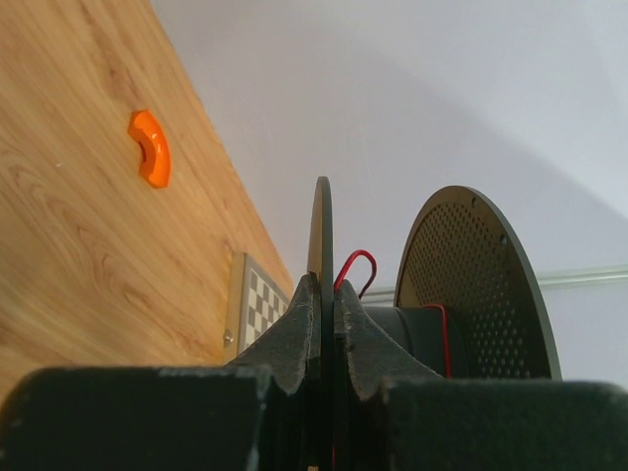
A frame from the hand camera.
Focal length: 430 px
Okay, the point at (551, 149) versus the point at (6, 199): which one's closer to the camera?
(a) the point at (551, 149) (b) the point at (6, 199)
b
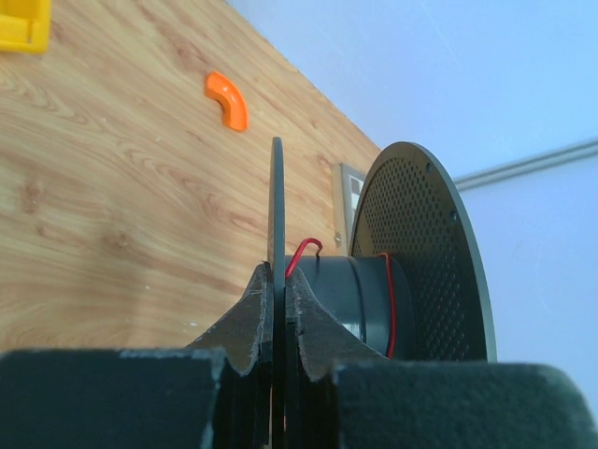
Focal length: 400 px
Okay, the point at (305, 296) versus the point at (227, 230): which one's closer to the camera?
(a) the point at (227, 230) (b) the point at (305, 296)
b
